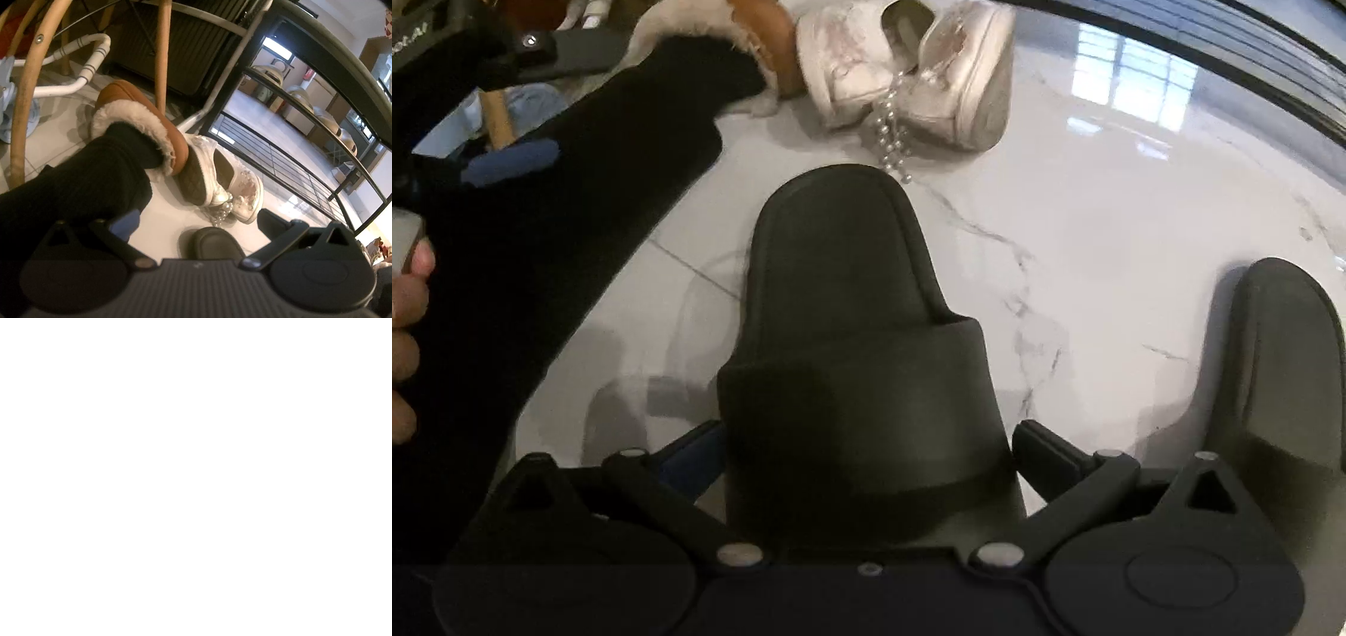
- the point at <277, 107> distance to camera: 270.0 cm
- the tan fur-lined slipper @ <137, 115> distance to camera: 27.9 cm
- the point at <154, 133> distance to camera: 29.3 cm
